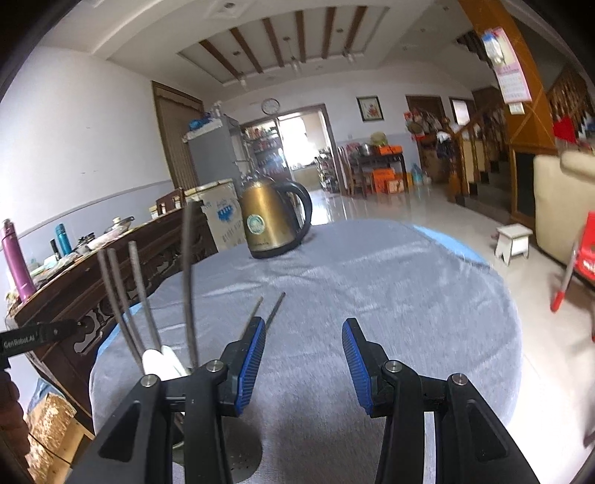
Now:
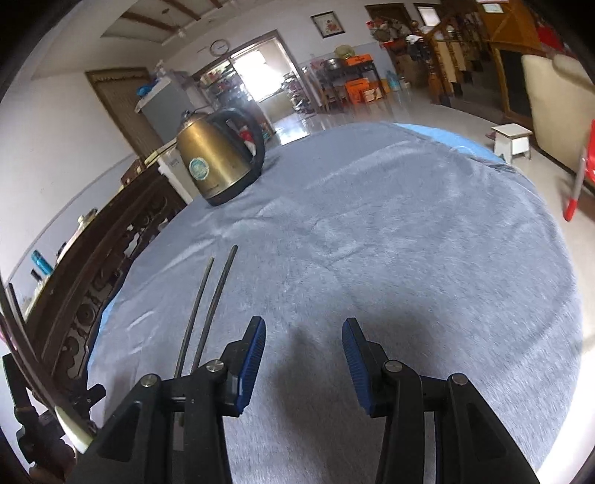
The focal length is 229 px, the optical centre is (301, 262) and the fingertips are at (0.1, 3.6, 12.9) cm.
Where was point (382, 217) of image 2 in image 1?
[394, 291]
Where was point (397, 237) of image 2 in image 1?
[403, 304]
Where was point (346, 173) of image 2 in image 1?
[373, 259]
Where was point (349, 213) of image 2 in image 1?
[373, 286]
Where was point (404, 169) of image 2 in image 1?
[413, 263]
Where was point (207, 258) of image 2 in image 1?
[256, 296]
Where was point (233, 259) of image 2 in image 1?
[281, 301]
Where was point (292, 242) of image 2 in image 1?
[331, 297]
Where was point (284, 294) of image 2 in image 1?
[326, 328]
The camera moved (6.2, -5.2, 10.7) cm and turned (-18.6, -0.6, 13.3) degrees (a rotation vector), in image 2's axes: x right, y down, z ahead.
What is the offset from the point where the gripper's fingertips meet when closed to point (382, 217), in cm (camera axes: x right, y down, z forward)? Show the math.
Same point in image 1: (394, 291)
Lens distortion: too large to triangulate
Depth by eye ≈ 22.4 cm
Right of the camera ≈ 8.4 cm
Down from the camera ≈ -4.6 cm
From the fingertips = (right, down, depth) - fingertips = (8.4, -4.6, 22.4) - (0.1, 3.6, 12.9) = (8.3, -8.2, 9.5) cm
Is that point where the fingertips would close? no
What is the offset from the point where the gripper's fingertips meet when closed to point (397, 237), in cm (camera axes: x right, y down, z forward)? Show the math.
Same point in image 1: (403, 304)
Lens distortion: too large to triangulate
Depth by eye ≈ 19.9 cm
Right of the camera ≈ 8.9 cm
Down from the camera ≈ -2.3 cm
From the fingertips = (right, down, depth) - fingertips = (8.9, -2.3, 19.9) - (0.1, 3.6, 12.9) = (8.8, -5.9, 7.0) cm
Is that point where the fingertips would close? no
